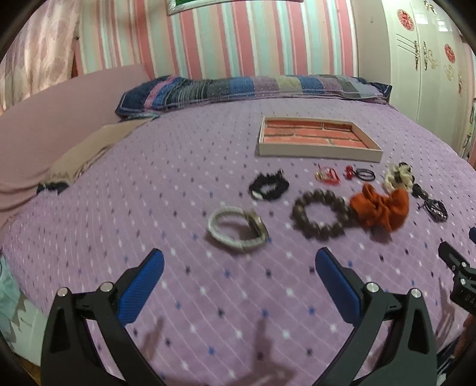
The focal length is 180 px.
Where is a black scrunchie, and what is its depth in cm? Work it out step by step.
Location: (269, 185)
Edges: (248, 190), (288, 182)
Size in pixels = sqrt((288 - 248)^2 + (190 - 182)^2) = 41 px
Actual size ≈ 7.5 cm
Depth = focal length * actual size / size in pixels = 180 * 7.5 / 41 = 32.9 cm
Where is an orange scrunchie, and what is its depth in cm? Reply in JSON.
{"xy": [379, 207], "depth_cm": 20.6}
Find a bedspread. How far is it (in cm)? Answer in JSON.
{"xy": [148, 184], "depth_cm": 39.5}
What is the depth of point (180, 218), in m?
0.293
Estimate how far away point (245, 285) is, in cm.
20.0
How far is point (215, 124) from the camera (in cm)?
72.5
